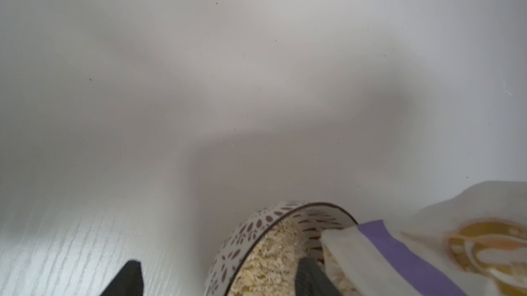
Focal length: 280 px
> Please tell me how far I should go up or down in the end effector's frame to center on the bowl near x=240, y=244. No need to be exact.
The gripper should go 29 millimetres down.
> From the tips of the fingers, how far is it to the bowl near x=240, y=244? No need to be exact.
My estimate: 44 millimetres.
